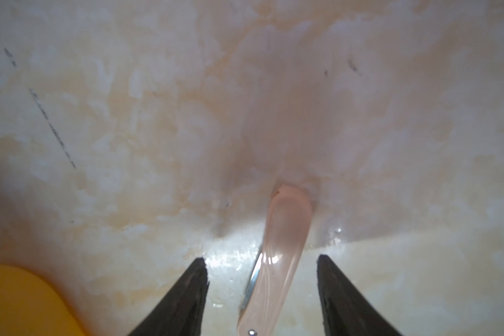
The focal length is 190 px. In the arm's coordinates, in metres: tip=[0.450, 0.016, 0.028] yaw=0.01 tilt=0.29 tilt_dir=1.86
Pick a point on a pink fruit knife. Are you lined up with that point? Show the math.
Pink fruit knife: pixel (286, 227)
Going straight down, the gripper lands at: (260, 256)
Error right in the picture ≈ 0.014 m
Error up in the picture ≈ 0.018 m
Picture right, in the arm's axes = (cos(yaw), sin(yaw)) = (cos(0.01), sin(0.01)) = (1.000, 0.010)
Picture up, in the arm's axes = (-sin(yaw), cos(yaw)) = (-0.010, 1.000)
Move = error right * picture right + error up * picture up = 0.014 * (1.000, 0.010) + 0.018 * (-0.010, 1.000) = (0.014, 0.018) m
Target = tip + move = (0.450, 0.016) + (0.014, 0.018) = (0.464, 0.034) m
Length of the move = sqrt(0.014^2 + 0.018^2) = 0.023 m
Lined up (within 0.02 m)? 0.023 >= 0.02, so no
